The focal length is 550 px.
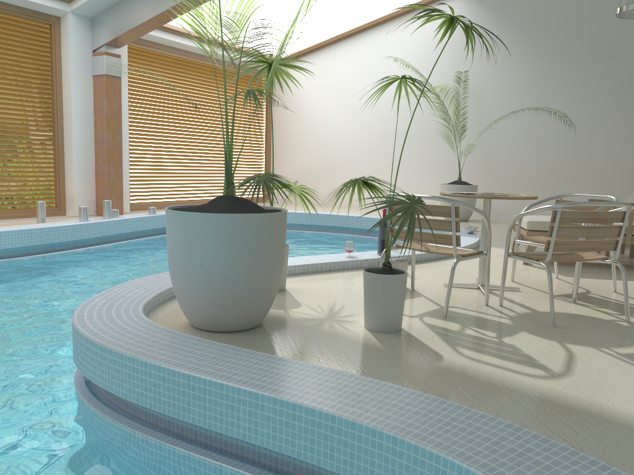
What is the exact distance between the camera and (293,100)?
1255 centimetres

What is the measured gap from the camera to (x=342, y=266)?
15.6ft

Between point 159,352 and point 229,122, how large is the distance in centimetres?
1027

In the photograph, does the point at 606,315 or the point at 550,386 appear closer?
the point at 550,386

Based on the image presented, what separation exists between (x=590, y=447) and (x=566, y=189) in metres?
8.77

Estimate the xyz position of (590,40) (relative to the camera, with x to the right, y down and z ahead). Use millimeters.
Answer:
(4621, -3334, 9282)

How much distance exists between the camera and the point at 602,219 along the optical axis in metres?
3.30

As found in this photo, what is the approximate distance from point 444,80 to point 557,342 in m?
8.65

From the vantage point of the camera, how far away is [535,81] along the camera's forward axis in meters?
9.80

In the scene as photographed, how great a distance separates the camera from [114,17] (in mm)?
8186

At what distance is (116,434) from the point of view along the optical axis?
7.60 feet

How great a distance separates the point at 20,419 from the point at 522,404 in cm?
213

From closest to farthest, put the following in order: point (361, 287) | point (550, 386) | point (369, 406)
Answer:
point (369, 406)
point (550, 386)
point (361, 287)

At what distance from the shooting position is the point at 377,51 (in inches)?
446

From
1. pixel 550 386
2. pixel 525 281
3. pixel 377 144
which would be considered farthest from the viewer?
pixel 377 144

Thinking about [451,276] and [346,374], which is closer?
[346,374]

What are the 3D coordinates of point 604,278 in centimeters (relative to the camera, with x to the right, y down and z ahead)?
(250, 35, 477)

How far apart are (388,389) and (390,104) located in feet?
32.6

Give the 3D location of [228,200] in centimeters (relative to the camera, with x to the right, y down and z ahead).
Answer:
(-47, -20, 292)

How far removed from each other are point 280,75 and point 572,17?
742cm

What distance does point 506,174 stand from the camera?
10.2 metres

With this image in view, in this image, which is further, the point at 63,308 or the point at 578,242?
the point at 63,308

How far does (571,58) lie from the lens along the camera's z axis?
9459 mm
